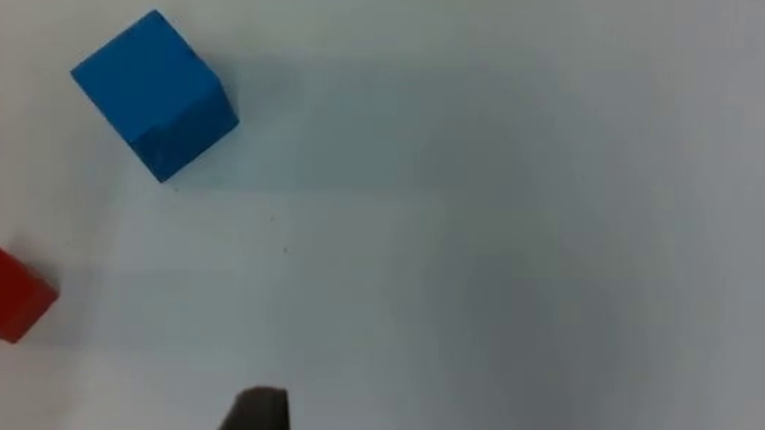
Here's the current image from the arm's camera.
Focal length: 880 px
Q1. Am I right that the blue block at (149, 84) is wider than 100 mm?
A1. no

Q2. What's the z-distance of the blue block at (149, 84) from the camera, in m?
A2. I'd say 0.388 m.

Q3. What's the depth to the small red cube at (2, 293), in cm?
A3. Depth: 38.7 cm.

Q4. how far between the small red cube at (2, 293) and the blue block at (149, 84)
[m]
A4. Roughly 0.112 m.

